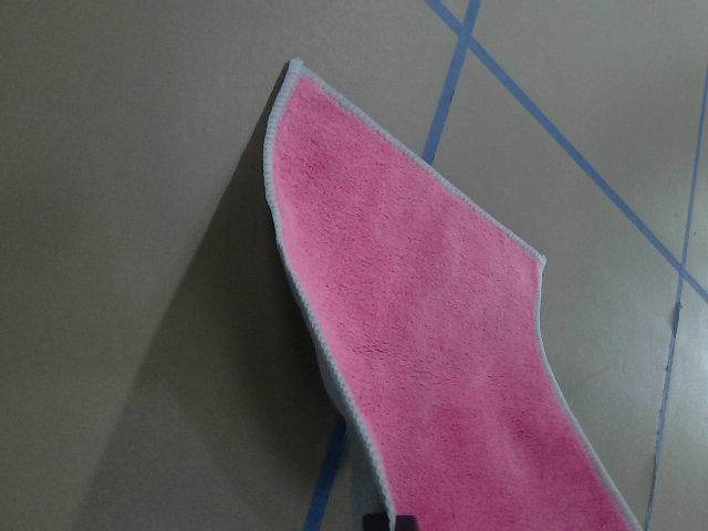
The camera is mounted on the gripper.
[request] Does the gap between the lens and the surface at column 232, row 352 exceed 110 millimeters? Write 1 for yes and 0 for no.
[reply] 1
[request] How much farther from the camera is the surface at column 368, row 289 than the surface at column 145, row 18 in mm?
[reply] 61 millimeters
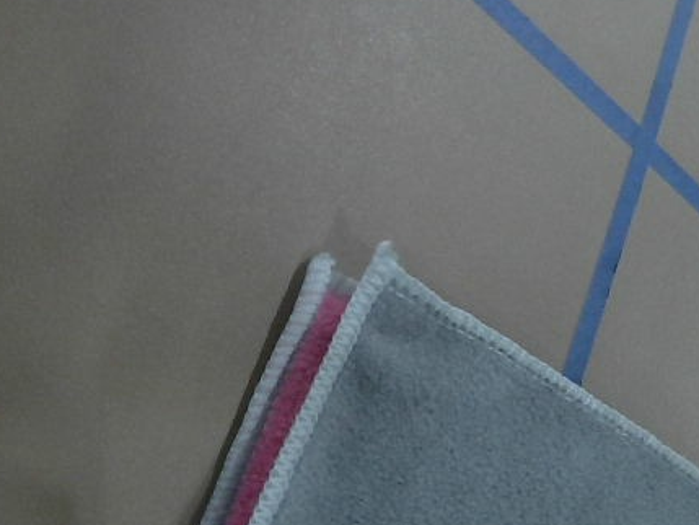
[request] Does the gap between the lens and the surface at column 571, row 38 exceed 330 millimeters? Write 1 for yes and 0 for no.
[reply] 0
